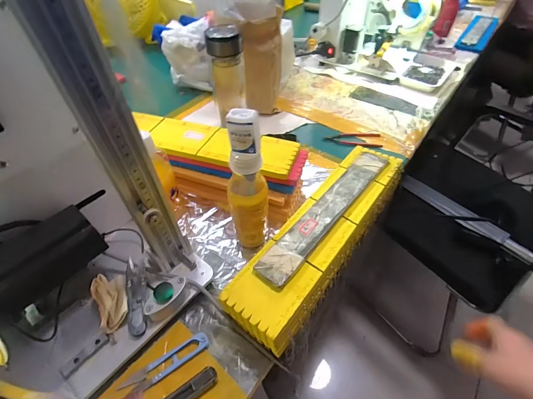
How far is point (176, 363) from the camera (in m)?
0.329
